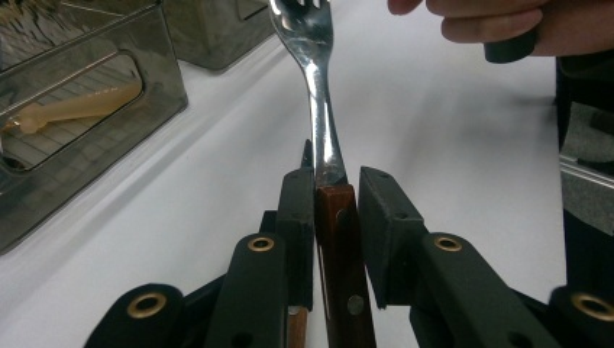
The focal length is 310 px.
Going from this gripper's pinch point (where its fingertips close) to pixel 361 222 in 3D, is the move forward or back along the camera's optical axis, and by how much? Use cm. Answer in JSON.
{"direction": "back", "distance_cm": 2.2}

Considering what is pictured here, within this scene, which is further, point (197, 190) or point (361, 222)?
point (197, 190)

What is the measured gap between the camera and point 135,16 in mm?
171

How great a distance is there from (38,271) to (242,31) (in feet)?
0.728

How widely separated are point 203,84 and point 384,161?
0.521 feet

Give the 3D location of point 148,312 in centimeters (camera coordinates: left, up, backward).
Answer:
(2.7, -2.4, -5.3)

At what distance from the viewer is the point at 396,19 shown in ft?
1.163

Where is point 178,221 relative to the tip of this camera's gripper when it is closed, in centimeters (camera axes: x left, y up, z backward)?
(8.2, -2.0, -6.4)

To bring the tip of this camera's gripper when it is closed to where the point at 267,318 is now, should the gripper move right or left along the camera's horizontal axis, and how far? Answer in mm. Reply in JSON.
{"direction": "left", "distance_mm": 17}

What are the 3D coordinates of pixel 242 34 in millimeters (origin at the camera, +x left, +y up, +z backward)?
(55, 121, -273)

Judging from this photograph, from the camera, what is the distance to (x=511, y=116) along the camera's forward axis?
9.91 inches

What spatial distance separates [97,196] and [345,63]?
0.735 feet

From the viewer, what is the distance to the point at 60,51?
0.145m

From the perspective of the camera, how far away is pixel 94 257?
16.0 cm

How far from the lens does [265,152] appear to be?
21.3 cm

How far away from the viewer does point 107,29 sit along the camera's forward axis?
16.1 cm

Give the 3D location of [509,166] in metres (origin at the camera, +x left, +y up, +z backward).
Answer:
(-0.141, 0.005, -0.216)

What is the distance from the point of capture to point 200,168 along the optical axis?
20.1 centimetres

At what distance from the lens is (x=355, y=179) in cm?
20.3

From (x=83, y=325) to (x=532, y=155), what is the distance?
0.944 ft

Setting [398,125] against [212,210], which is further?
[398,125]

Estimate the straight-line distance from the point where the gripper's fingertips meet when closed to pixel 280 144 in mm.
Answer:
113

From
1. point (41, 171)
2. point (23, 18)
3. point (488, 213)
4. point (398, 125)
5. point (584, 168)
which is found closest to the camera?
point (41, 171)

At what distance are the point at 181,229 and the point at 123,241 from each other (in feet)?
0.098

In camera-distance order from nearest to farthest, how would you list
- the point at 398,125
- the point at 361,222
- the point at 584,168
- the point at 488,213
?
the point at 361,222 → the point at 488,213 → the point at 398,125 → the point at 584,168

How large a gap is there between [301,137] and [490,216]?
13.1 cm
